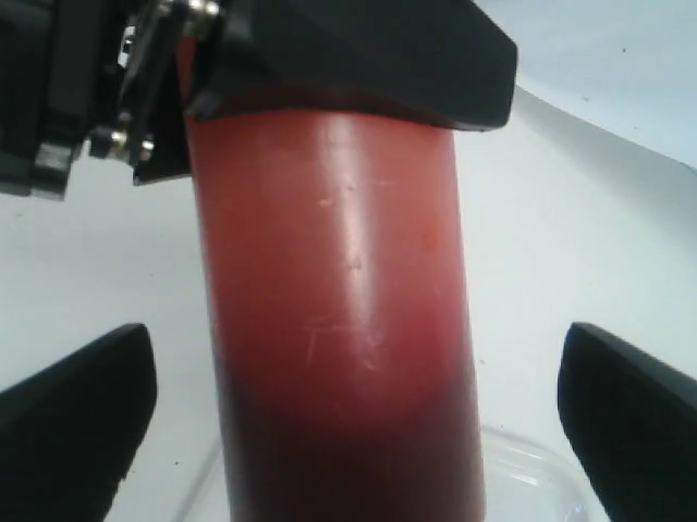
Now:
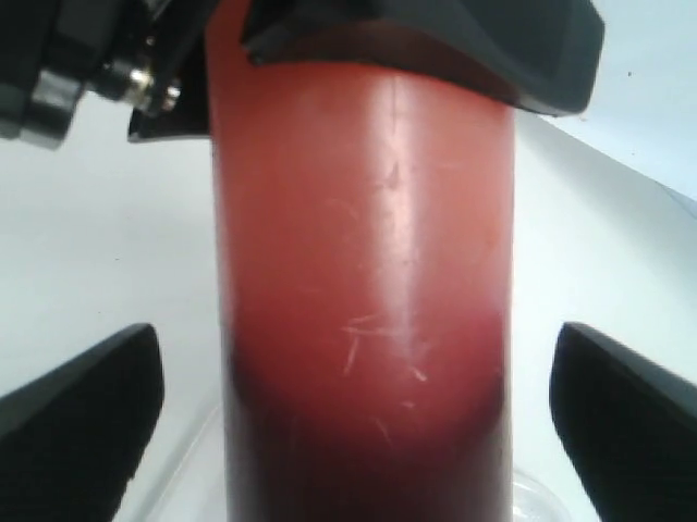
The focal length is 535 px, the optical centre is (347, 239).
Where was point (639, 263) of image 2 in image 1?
[650, 237]
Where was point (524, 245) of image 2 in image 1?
[532, 229]
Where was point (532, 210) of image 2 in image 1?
[539, 193]
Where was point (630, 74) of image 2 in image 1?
[624, 50]
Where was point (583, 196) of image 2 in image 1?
[590, 175]
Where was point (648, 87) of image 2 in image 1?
[643, 61]
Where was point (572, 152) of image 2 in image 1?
[578, 132]
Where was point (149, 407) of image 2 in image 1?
on the gripper
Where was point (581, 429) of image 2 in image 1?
on the gripper
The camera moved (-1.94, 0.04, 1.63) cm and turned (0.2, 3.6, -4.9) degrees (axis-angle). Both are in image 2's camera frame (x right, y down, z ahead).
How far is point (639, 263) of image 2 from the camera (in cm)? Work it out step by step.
In image 1: (650, 237)
Lens distortion: small
With the camera's turn undone = (650, 237) rotated by (-0.2, -3.6, 4.9) degrees = (606, 263)
Parallax in x = 606 − 639 = -33 px
Pixels from centre = 606 − 347 = 259 px
Depth = (focal length × move right − pixels from centre × move ahead) ÷ parallax = (535 × (-1.94) − 259 × 1.63) ÷ (-33) = (-1037.9 − 422.17) ÷ (-33) = -1460.07 ÷ (-33) = 44.2 cm
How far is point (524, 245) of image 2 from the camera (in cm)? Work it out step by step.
In image 1: (532, 229)
Lens distortion: small
With the camera's turn undone = (532, 229) rotated by (-0.2, -3.6, 4.9) degrees = (495, 245)
Parallax in x = 495 − 524 = -29 px
Pixels from centre = 495 − 347 = 148 px
Depth = (focal length × move right − pixels from centre × move ahead) ÷ parallax = (535 × (-1.94) − 148 × 1.63) ÷ (-29) = (-1037.9 − 241.24) ÷ (-29) = -1279.14 ÷ (-29) = 44.1 cm
